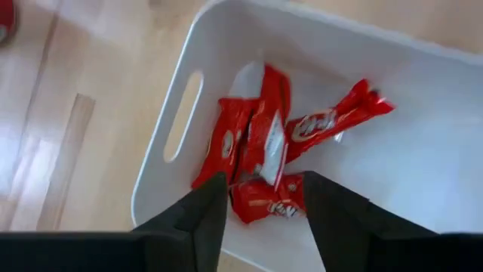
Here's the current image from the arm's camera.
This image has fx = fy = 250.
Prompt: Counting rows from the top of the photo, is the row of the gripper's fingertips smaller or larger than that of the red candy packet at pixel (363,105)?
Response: Larger

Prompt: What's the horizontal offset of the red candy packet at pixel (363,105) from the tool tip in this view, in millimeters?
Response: Right 66 mm

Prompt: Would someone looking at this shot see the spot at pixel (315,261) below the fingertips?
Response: Yes

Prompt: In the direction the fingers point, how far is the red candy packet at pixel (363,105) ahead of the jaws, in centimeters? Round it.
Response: About 6 cm

